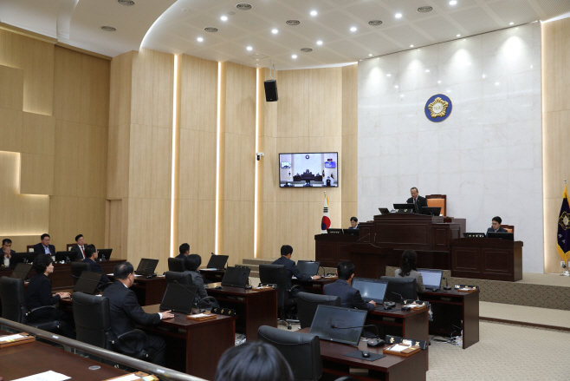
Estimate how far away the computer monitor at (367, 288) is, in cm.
494.5
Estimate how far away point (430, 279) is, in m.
5.918
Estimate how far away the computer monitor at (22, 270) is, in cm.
615.2
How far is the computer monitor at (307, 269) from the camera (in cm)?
714.6
